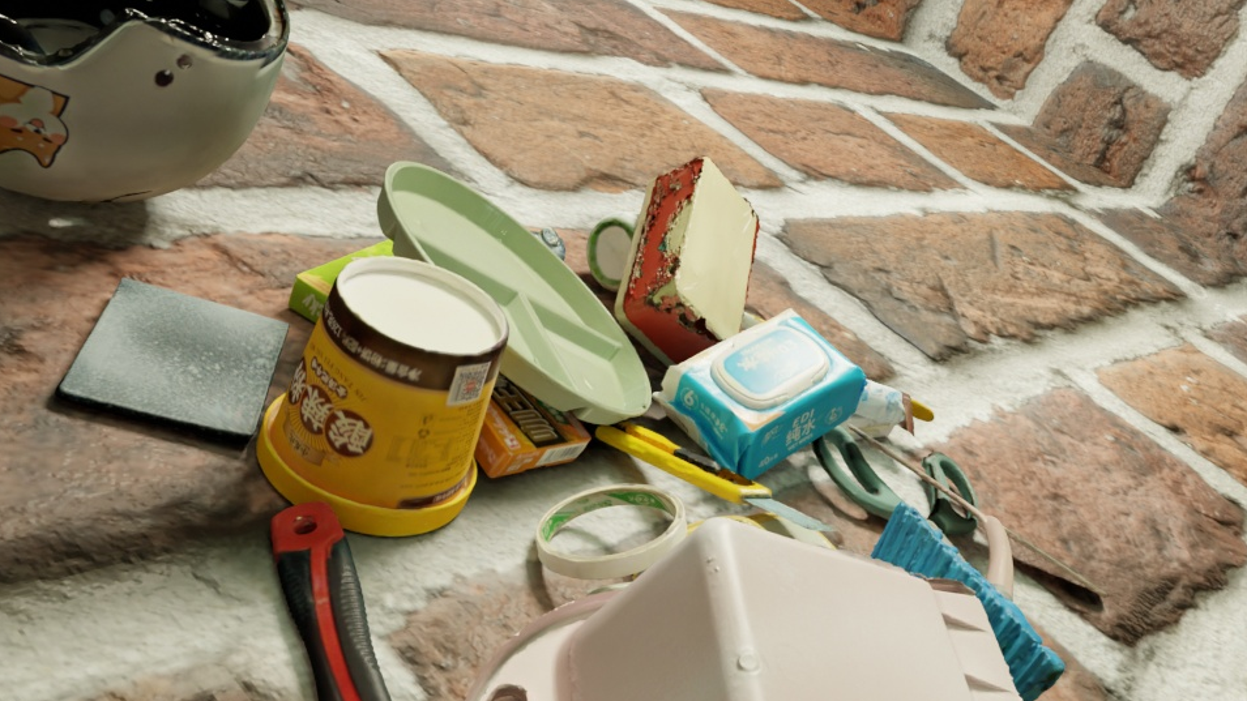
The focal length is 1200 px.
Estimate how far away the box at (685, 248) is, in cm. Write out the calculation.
Edge pixels: (716, 165), (664, 362)
Actual span ≈ 16.2 cm
Span in pixels = sqrt((716 - 664)^2 + (362 - 165)^2) = 204 px
Depth = focal length * actual span / span in pixels = 1200 * 16.2 / 204 = 95.3 cm
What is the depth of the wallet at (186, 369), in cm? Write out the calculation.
Edge pixels: (88, 335), (270, 385)
Actual span ≈ 10.6 cm
Span in pixels = sqrt((270 - 88)^2 + (385 - 335)^2) = 189 px
Depth = focal length * actual span / span in pixels = 1200 * 10.6 / 189 = 67.3 cm
